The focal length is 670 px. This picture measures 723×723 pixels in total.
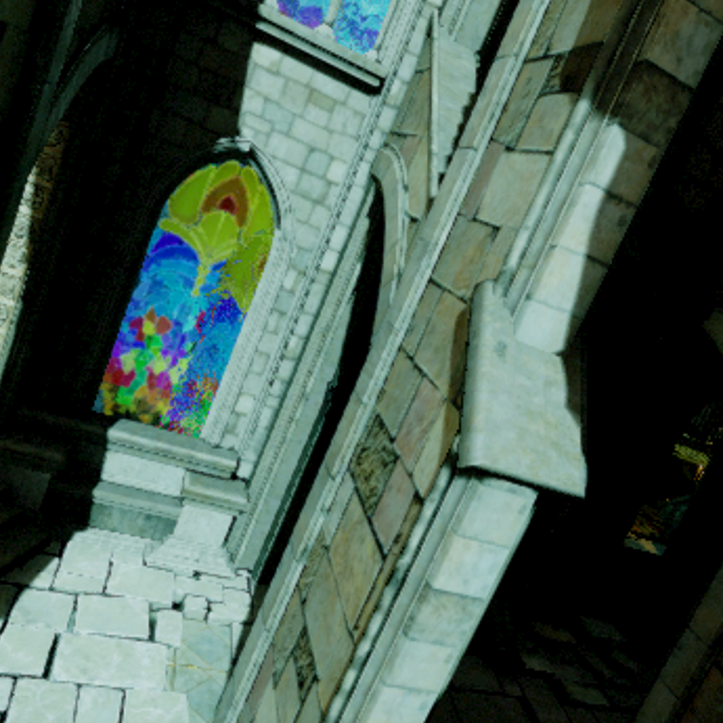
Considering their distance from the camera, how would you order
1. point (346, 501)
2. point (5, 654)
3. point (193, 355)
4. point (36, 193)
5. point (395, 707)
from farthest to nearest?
point (193, 355) > point (36, 193) > point (5, 654) > point (346, 501) > point (395, 707)

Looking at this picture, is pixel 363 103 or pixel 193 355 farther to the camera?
pixel 193 355

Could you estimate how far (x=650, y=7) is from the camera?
417 cm

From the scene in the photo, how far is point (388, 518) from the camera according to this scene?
5.33 metres

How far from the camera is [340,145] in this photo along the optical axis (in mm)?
9492

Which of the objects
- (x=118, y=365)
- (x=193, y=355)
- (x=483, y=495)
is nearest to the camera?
(x=483, y=495)

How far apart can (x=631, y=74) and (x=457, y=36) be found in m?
5.16

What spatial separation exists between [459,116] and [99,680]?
7649 mm

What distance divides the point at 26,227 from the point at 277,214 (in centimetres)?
319

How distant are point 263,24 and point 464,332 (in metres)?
5.83

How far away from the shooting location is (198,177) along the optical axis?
55.7 feet

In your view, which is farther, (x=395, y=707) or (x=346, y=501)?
(x=346, y=501)

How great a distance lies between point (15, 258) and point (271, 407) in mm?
3958

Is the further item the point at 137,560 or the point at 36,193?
the point at 137,560

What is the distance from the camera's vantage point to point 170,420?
638 inches

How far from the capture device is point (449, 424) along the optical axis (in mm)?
4855

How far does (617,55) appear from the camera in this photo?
425cm

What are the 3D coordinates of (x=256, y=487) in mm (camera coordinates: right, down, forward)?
(-1563, 1905, 10500)

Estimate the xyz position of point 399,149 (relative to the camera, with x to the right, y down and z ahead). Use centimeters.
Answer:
(52, -276, 860)

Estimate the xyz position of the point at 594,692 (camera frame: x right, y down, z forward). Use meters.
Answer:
(3.89, 5.46, 11.01)

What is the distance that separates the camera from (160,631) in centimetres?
892

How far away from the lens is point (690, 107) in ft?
14.7

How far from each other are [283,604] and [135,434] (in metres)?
4.19
